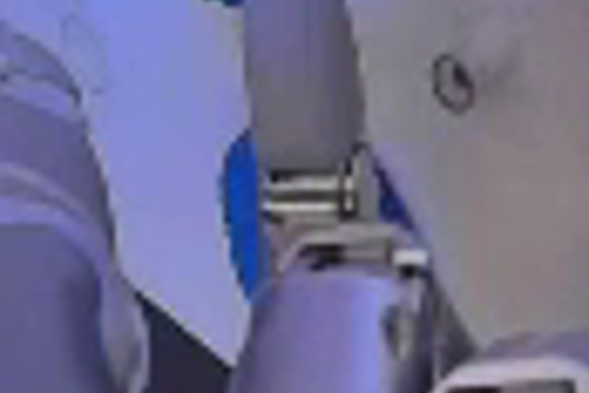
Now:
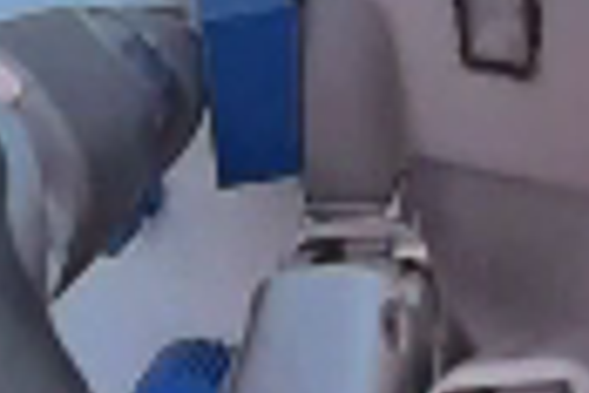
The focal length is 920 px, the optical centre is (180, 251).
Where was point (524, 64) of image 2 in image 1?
out of view
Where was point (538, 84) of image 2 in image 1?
out of view
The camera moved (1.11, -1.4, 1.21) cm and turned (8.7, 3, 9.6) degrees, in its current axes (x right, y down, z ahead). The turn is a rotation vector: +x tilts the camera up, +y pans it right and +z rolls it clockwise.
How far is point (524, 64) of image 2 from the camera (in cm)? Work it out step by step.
Match in image 1: out of view, so can't triangulate
Depth by eye: about 11.8 cm
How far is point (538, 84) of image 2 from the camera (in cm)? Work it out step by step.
Match in image 1: out of view, so can't triangulate
Depth by eye: about 11.9 cm
